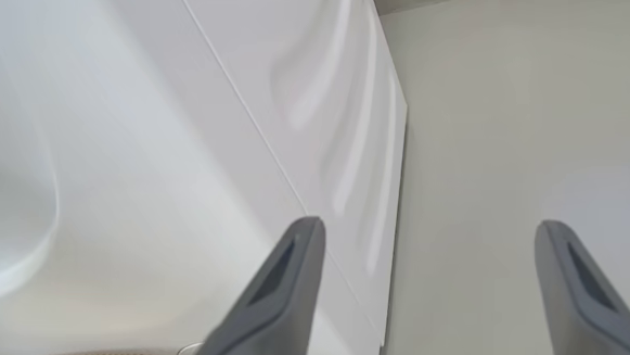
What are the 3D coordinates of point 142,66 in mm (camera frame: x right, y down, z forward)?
(-68, -45, 229)

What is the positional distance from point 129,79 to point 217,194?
0.070 metres

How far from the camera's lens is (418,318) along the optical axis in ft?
1.544

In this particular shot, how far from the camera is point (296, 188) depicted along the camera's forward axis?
0.331 m

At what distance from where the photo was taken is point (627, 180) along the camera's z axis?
467 mm

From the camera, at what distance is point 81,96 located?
243mm

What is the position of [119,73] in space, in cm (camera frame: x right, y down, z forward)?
(-7.7, -4.2, 23.1)

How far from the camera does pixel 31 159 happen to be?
28.1 centimetres

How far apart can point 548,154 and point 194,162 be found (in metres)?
0.397

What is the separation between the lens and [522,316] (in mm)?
430

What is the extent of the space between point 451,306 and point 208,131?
11.63 inches

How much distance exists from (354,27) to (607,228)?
28.9cm

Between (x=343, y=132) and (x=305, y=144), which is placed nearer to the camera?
(x=305, y=144)

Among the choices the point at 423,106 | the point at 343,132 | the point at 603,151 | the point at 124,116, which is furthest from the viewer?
the point at 423,106

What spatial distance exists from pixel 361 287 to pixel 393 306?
0.080 m

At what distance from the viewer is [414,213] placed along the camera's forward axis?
54.9cm

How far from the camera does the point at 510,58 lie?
0.650 metres

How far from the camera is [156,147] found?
256mm

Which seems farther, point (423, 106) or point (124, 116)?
point (423, 106)

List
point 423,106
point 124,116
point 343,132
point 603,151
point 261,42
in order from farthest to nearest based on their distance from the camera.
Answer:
point 423,106, point 603,151, point 343,132, point 261,42, point 124,116

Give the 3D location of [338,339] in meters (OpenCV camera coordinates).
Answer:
(0.017, 0.111, 0.378)

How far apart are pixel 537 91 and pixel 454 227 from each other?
20.6 cm

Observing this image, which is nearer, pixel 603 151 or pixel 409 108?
pixel 603 151
